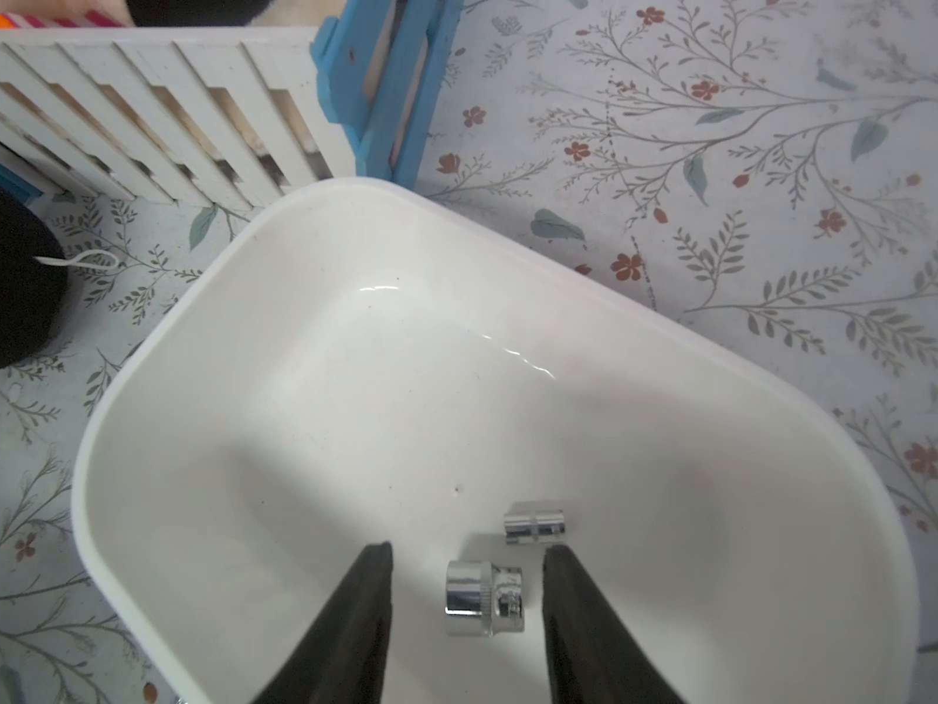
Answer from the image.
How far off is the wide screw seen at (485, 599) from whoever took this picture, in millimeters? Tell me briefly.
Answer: Depth: 157 mm.
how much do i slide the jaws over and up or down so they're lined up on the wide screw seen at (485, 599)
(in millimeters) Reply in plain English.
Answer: 8 mm right and 67 mm down to line up with the wide screw seen at (485, 599).
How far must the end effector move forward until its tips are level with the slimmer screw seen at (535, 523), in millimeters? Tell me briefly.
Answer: The slimmer screw seen at (535, 523): 58 mm.
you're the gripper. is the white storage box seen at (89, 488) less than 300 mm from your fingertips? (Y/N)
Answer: Y
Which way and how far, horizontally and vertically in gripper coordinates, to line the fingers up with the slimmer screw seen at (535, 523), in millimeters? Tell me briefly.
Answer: Go 30 mm right and 52 mm down.
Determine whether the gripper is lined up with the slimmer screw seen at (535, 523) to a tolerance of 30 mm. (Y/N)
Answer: N
